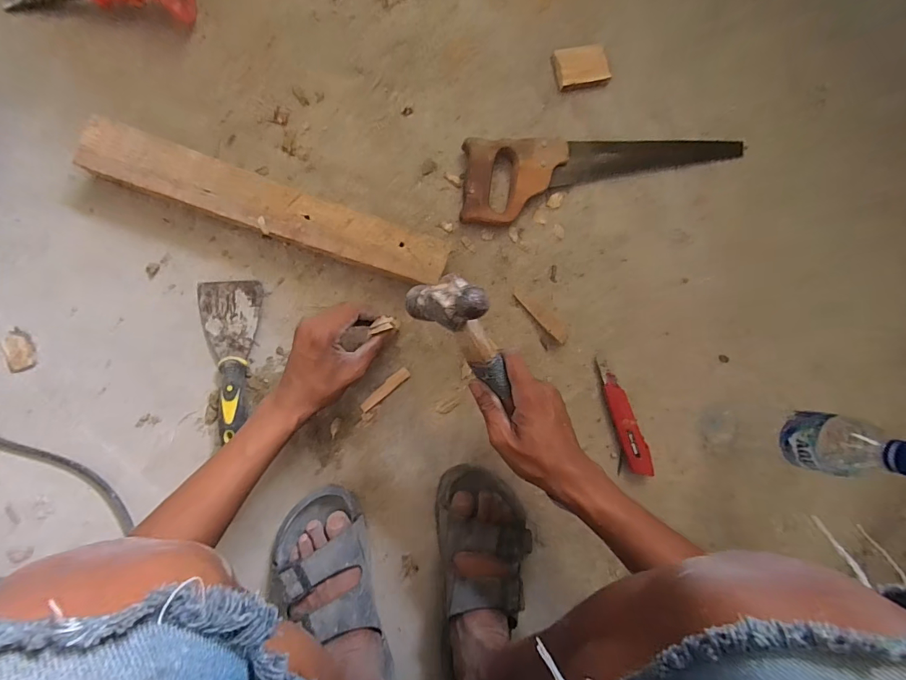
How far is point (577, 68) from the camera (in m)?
0.551
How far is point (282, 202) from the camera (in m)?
0.459
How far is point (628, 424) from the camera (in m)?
0.550
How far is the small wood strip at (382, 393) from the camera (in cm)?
51.4
